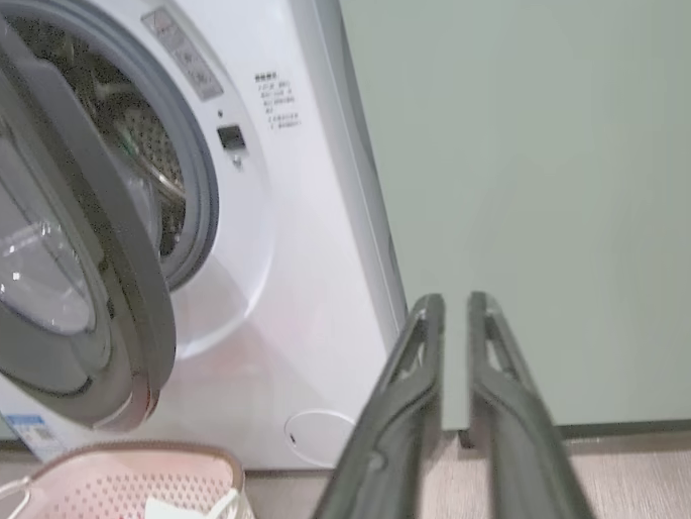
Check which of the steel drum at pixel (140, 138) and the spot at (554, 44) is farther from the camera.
the steel drum at pixel (140, 138)

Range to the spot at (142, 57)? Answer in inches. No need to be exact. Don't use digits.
nineteen inches

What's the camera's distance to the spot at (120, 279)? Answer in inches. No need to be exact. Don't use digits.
sixteen inches

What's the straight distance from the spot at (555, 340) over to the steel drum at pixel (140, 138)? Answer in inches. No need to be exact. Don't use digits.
nineteen inches

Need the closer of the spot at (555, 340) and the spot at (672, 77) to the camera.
the spot at (672, 77)

